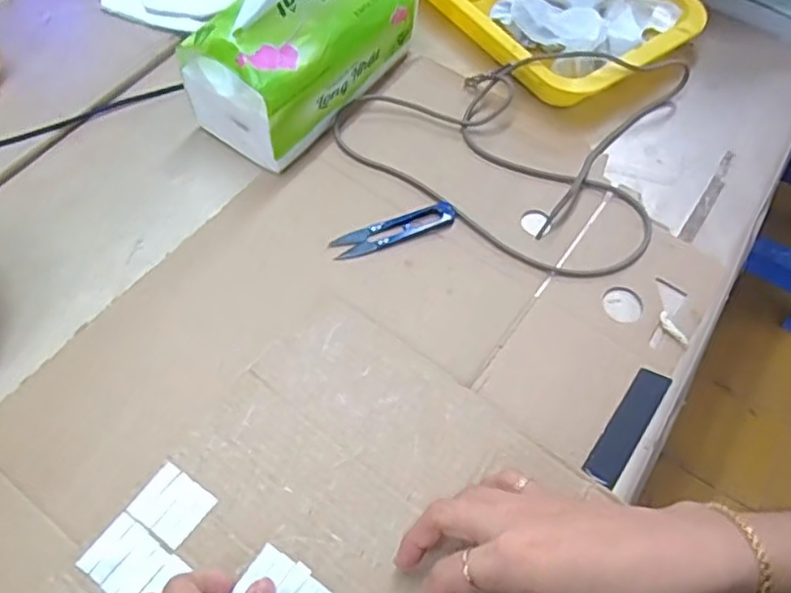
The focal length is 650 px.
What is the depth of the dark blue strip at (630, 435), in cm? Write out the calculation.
Edges: (656, 372), (596, 479)
True size ≈ 8.4 cm
Apparent size = √((656 - 596)² + (479 - 372)²) = 123 px
Distance = focal length · true size / apparent size = 650 · 8.4 / 123 = 44.4 cm
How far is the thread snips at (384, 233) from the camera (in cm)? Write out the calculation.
Edges: (328, 247), (451, 204)
True size ≈ 10.1 cm
Apparent size = √((451 - 328)² + (247 - 204)²) = 130 px
Distance = focal length · true size / apparent size = 650 · 10.1 / 130 = 50.5 cm
